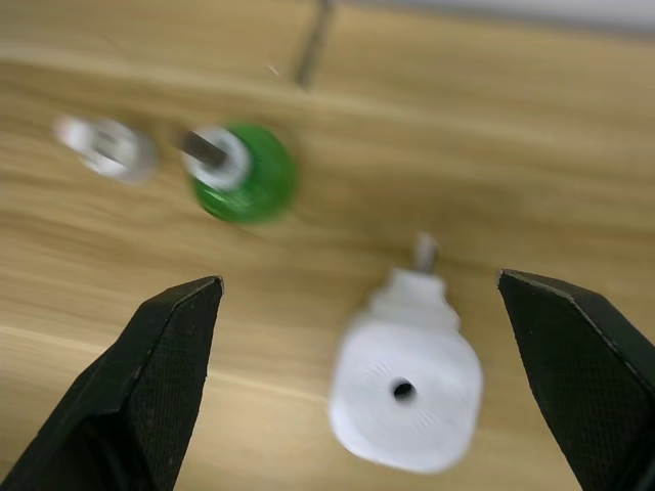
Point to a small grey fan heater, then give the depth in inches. I don't see any small grey fan heater in this image.
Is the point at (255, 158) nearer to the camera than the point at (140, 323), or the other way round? That's the point at (140, 323).
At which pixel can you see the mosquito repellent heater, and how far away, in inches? (409, 383), 5.5 inches
